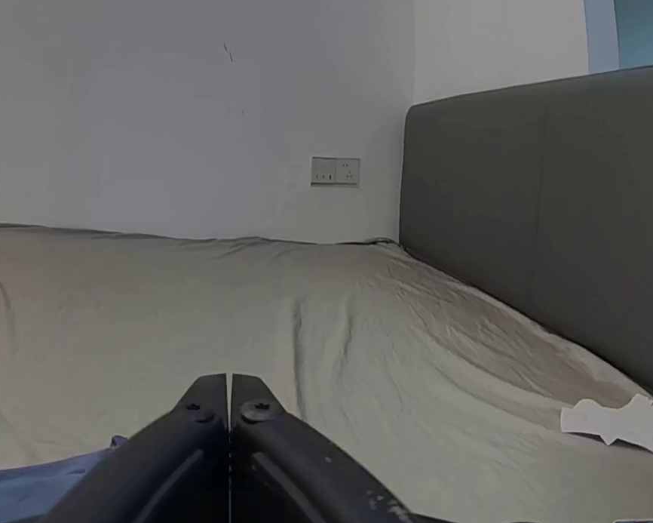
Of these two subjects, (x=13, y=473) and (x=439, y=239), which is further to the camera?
(x=439, y=239)

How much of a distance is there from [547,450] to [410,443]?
0.18 m

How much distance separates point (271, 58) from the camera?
134.2 centimetres

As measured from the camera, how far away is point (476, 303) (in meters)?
0.99

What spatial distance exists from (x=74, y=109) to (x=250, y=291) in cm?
92.2

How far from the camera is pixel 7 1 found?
1.03 metres

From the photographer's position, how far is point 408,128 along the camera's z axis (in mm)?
1448

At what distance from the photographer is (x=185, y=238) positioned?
56.43 inches

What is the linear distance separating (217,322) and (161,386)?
0.24m

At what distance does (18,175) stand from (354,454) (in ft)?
4.71

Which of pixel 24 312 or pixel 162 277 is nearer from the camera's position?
pixel 24 312

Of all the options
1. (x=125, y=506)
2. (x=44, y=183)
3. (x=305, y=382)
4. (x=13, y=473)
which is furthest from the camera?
(x=44, y=183)

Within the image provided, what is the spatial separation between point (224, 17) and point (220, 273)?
88.1 cm

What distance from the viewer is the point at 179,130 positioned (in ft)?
4.36

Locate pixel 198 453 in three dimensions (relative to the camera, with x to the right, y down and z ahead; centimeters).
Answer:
(-2.4, 4.0, 8.0)

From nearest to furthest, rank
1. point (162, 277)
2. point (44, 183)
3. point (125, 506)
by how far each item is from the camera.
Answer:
point (125, 506)
point (162, 277)
point (44, 183)

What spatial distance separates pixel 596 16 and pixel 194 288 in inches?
42.50

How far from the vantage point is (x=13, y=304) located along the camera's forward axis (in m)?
0.69

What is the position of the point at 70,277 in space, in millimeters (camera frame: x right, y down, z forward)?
(-598, 55, 891)

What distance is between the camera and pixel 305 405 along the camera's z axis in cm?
56.2

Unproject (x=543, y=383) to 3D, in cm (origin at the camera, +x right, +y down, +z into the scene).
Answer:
(34.9, 19.9, 62.8)

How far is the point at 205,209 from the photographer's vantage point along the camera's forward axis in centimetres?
142.4
